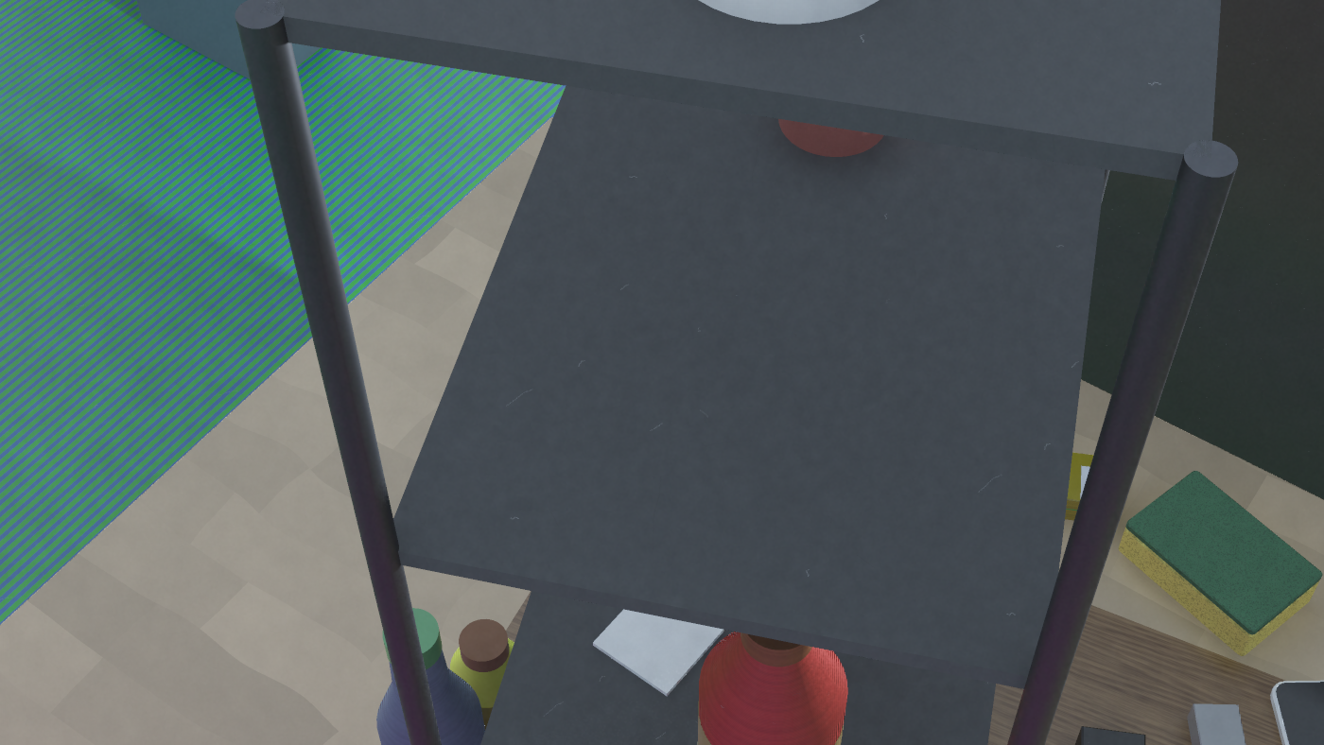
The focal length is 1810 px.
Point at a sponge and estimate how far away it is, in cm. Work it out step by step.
Position in the image: (1219, 562)
Edges: (1152, 502), (1287, 620)
Apparent size = √((1287 - 1152)² + (620 - 502)²) = 179 px
Actual size ≈ 11.7 cm
Depth = focal length · actual size / apparent size = 1810 · 11.7 / 179 = 118.3 cm
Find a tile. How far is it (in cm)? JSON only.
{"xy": [655, 647], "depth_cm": 92.1}
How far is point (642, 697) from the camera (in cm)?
90.6
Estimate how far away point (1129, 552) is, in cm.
125.6
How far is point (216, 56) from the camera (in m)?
2.579
